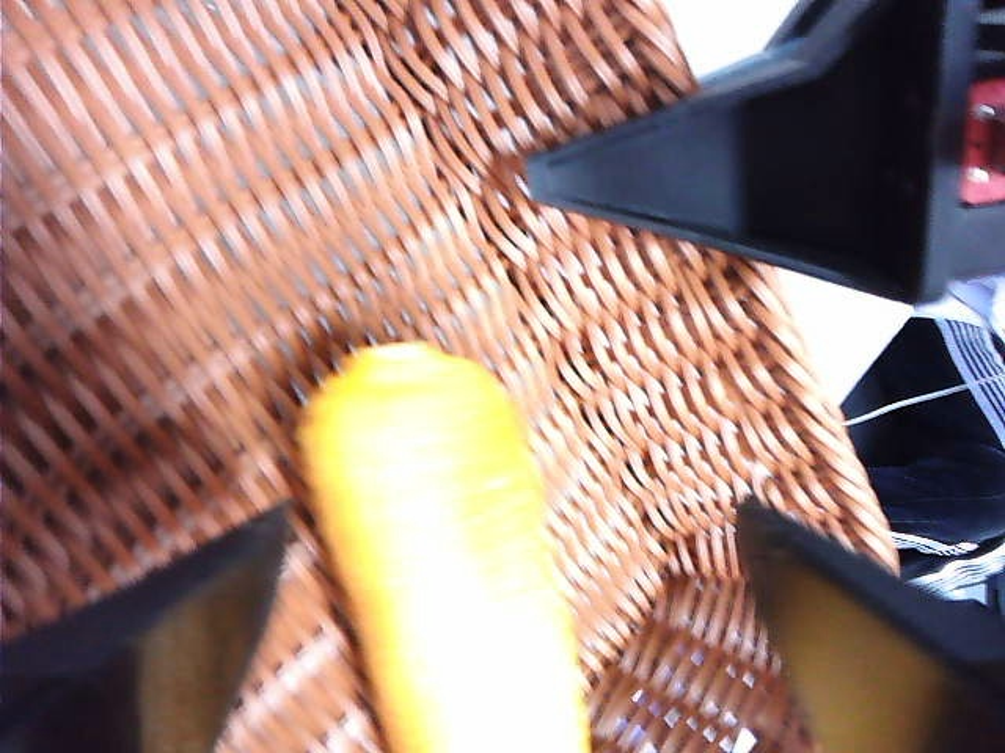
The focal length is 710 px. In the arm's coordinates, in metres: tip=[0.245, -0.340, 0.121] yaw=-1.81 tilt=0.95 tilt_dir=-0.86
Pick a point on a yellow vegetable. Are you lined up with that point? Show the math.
Yellow vegetable: pixel (424, 477)
Going straight down, the gripper lands at: (354, 556)
Error right in the image ≈ 0.009 m
Error up in the image ≈ 0.018 m
Image right, in the arm's axes = (cos(yaw), sin(yaw)) = (cos(-1.81), sin(-1.81)) = (-0.237, -0.972)
Image up, in the arm's axes = (-sin(yaw), cos(yaw)) = (0.972, -0.237)
Move = error right * image right + error up * image up = 0.009 * (-0.237, -0.972) + 0.018 * (0.972, -0.237) = (0.015, -0.013) m
Target = tip + move = (0.245, -0.340) + (0.015, -0.013) = (0.260, -0.353) m
Length of the move = sqrt(0.015^2 + (-0.013)^2) = 0.01985 m
Lined up (within 0.02 m)? 0.01985 < 0.02, so yes
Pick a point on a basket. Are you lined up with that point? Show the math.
Basket: pixel (259, 189)
Going straight down, the gripper lands at: (354, 556)
Error right in the image ≈ -0.036 m
Error up in the image ≈ 0.089 m
Image right, in the arm's axes = (cos(yaw), sin(yaw)) = (cos(-1.81), sin(-1.81)) = (-0.237, -0.972)
Image up, in the arm's axes = (-sin(yaw), cos(yaw)) = (0.972, -0.237)
Move = error right * image right + error up * image up = -0.036 * (-0.237, -0.972) + 0.089 * (0.972, -0.237) = (0.095, 0.014) m
Target = tip + move = (0.245, -0.340) + (0.095, 0.014) = (0.340, -0.326) m
Length of the move = sqrt(0.095^2 + 0.014^2) = 0.096 m
Lined up (within 0.02 m)? 0.096 >= 0.02, so no
